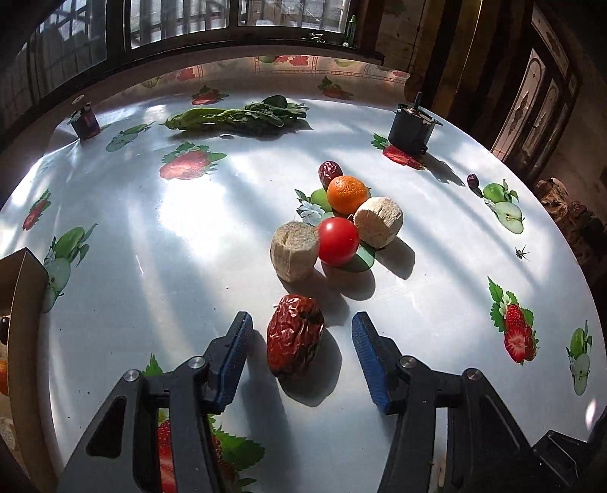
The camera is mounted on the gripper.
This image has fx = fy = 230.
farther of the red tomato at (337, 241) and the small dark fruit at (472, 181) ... small dark fruit
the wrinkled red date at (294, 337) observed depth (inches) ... 4.1
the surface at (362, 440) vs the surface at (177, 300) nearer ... surface at (362, 440)
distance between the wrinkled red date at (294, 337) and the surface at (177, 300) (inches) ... 3.1
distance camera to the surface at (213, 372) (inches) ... 2.9
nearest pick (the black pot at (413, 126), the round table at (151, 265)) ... round table
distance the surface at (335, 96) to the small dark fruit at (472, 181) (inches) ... 12.8
